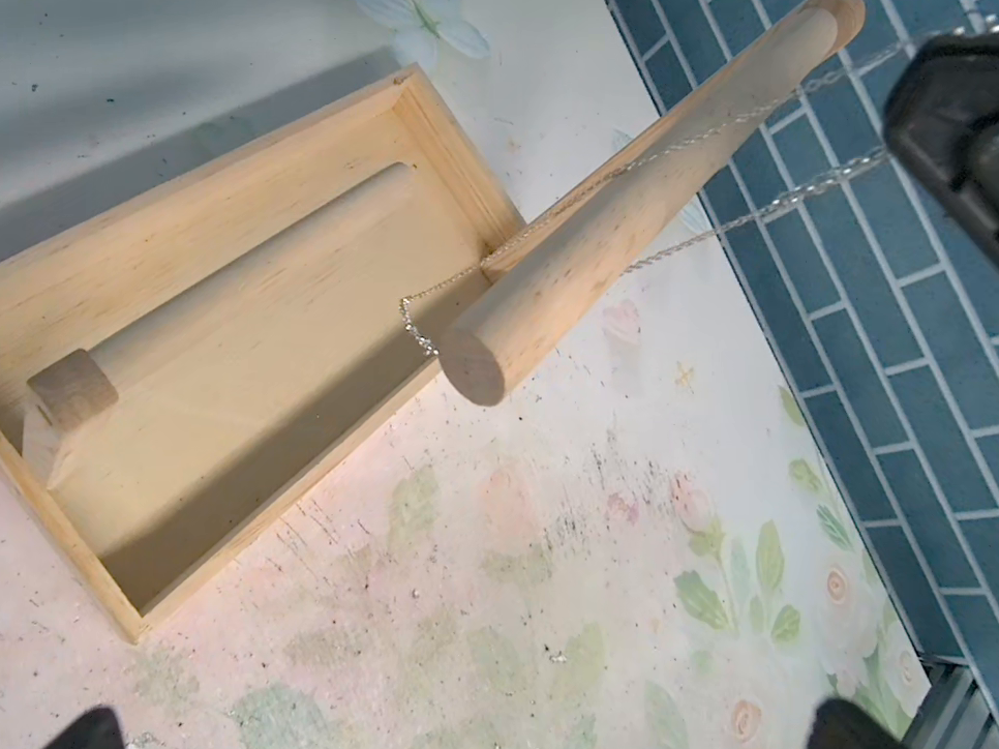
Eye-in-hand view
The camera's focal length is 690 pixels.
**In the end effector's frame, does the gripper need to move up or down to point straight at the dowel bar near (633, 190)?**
up

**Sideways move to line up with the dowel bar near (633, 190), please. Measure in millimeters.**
42 millimeters right

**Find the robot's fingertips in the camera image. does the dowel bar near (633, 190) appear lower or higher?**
higher

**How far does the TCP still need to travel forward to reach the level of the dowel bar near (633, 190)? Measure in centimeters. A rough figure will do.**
11 centimeters

